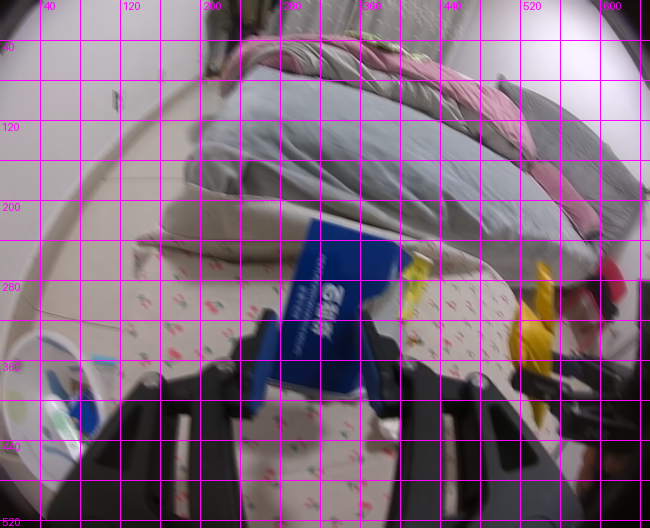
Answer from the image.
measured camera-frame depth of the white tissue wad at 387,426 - 17.5 centimeters.
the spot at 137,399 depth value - 5.2 centimeters.
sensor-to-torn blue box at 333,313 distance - 12.3 centimeters.
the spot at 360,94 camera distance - 68.7 centimeters.
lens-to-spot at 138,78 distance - 72.7 centimeters.
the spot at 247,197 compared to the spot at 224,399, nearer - The spot at 224,399.
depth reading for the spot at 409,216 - 29.2 centimeters.
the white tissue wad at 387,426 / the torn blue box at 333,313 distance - 14.3 centimeters.
